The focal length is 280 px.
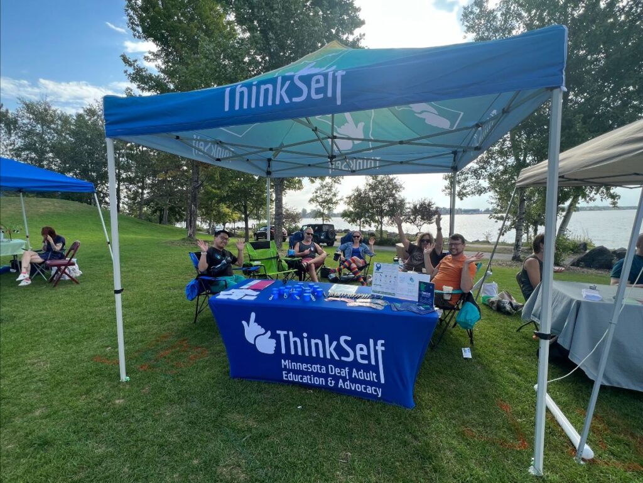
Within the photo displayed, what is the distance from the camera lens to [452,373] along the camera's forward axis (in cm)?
265

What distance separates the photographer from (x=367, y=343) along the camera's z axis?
6.86 feet

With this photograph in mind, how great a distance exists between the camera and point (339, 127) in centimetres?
405

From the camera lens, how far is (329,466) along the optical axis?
169cm

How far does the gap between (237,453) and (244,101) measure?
2.33m

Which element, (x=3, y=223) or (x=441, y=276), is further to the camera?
(x=3, y=223)

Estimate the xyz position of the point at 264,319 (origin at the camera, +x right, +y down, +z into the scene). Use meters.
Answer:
(-0.46, 0.63, 2.26)

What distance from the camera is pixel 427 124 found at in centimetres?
361

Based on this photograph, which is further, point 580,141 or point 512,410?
point 580,141

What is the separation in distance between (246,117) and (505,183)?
36.0 ft

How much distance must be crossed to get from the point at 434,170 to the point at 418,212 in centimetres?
1624

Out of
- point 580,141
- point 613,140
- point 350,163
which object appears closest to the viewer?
point 613,140

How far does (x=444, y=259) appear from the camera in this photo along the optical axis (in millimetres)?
3418

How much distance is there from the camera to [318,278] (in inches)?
231

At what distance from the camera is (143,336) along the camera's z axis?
11.1 ft

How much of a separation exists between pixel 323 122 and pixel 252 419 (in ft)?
11.9

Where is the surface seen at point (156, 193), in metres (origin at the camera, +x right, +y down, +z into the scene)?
(-16.88, -4.90, 28.52)

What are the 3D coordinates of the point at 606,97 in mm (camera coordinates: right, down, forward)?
(8306, -4194, 8133)

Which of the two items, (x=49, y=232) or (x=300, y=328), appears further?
(x=49, y=232)

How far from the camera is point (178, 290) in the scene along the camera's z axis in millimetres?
5320

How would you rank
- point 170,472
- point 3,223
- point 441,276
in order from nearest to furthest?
1. point 170,472
2. point 441,276
3. point 3,223

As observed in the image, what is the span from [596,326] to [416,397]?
168 centimetres

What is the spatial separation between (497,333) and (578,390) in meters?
1.17
